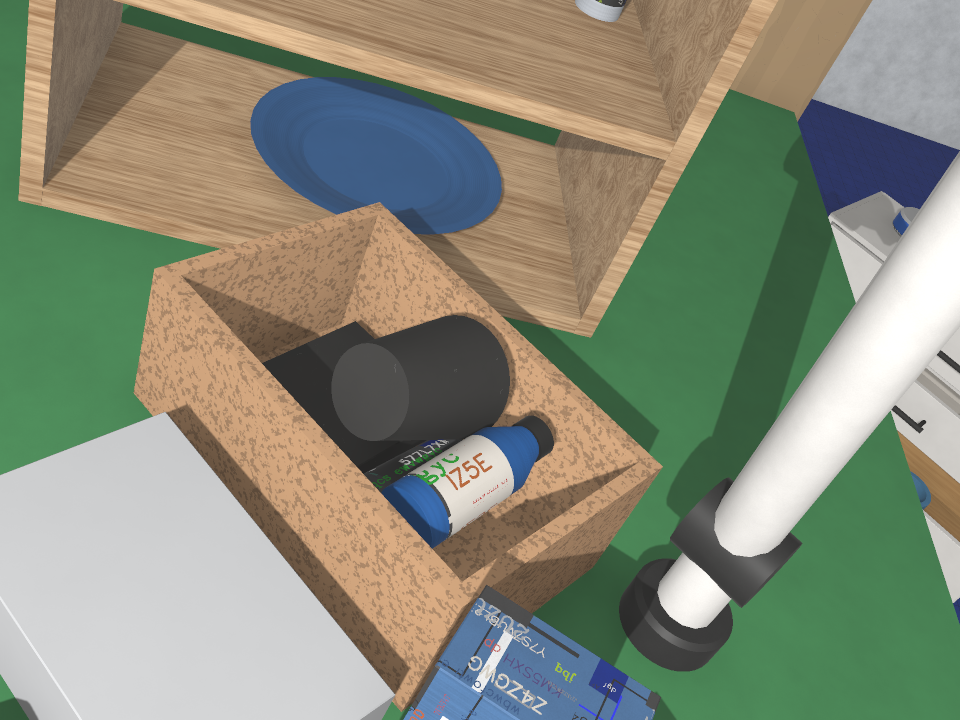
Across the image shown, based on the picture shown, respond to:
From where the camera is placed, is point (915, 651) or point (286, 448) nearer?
point (286, 448)

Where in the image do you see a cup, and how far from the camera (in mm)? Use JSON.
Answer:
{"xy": [423, 382], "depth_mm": 650}

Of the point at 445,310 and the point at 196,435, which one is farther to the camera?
the point at 445,310

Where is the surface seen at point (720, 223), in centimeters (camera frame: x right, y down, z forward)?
(27.8, -15.8, 122.4)

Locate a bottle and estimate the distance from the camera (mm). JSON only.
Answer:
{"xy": [469, 478], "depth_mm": 661}

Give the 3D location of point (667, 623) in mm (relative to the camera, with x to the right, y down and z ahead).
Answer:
(129, 182, 730)

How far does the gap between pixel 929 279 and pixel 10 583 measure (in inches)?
18.81

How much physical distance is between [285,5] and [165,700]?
507 millimetres

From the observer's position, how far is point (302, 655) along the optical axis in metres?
0.580

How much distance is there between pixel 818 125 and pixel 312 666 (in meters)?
3.515

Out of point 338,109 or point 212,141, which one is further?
point 338,109

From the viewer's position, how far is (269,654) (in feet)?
1.885

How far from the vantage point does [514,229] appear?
1.042 metres

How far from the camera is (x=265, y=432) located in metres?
0.658

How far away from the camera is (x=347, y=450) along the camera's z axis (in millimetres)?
740

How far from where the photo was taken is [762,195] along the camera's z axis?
1308mm

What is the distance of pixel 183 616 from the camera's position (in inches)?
22.58

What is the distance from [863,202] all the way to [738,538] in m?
1.551

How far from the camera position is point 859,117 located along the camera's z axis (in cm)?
387.8
